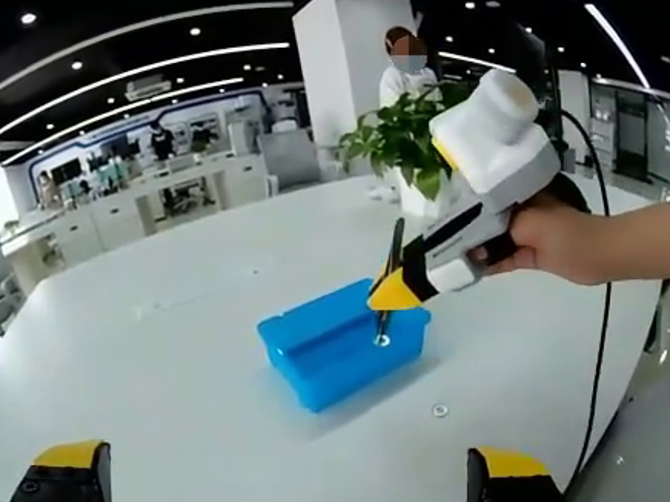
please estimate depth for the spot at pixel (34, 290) 70.7 centimeters
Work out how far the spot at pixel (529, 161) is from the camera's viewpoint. 16.3 centimeters
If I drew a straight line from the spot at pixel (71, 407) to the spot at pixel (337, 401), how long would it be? 37.0 centimeters
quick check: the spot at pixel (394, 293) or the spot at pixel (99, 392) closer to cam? the spot at pixel (394, 293)
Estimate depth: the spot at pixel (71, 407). 29.7 centimeters
